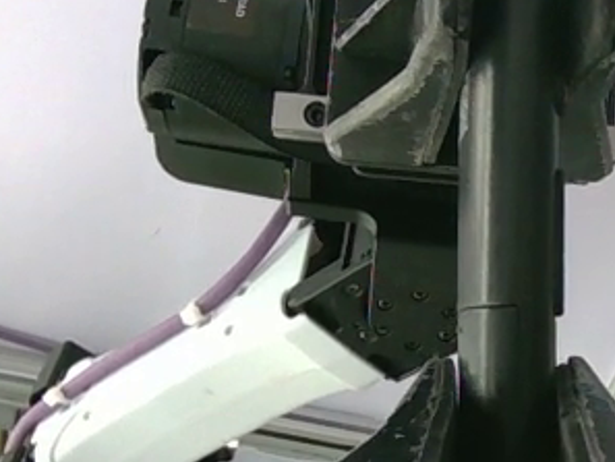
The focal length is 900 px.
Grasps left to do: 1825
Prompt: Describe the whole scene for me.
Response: A white arm with a purple cable running along it reaches up from the lower left to a black mount and a dark device with a strap. A dark, shiny vertical cylinder stands in front on the right, with worn dark gripper-like pieces near it. The background is mostly a plain pale surface.

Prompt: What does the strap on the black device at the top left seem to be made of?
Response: Woven black fabric

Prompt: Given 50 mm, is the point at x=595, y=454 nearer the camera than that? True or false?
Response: False.

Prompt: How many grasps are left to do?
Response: 1825 grasps

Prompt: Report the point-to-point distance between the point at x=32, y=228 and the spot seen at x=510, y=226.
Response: 709 mm.

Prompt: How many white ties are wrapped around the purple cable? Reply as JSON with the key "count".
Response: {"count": 2}

